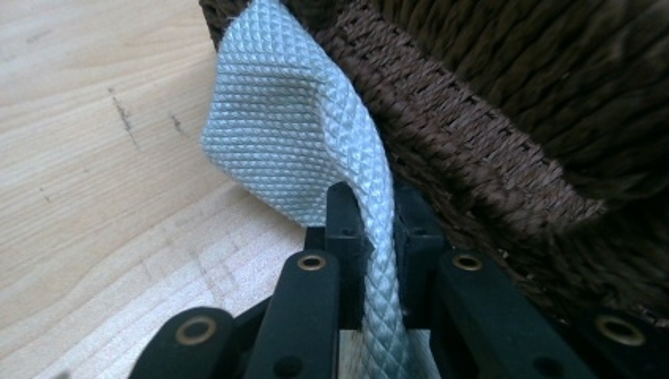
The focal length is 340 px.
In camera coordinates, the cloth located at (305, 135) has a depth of 10.5 cm.
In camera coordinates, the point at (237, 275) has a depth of 14.1 cm.
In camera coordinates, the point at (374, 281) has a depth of 8.0 cm.
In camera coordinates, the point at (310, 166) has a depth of 11.6 cm.
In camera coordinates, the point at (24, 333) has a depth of 12.7 cm.
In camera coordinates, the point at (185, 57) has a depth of 18.5 cm.
